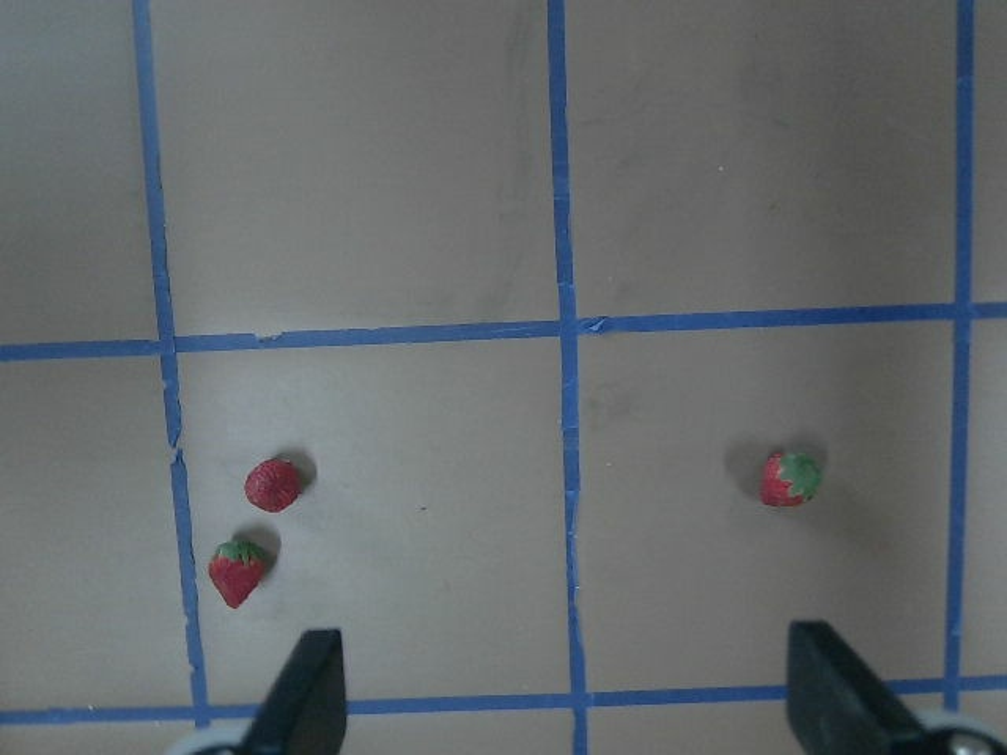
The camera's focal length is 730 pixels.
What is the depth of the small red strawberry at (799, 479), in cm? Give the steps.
Real span: about 3.2 cm
Endpoints: (763, 479), (820, 479)
Span in the image = 820 - 763 = 57 px
Depth = focal length * real span / span in the image = 730 * 3.2 / 57 = 41.0 cm
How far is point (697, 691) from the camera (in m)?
0.468
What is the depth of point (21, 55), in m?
0.429
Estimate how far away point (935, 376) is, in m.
0.445
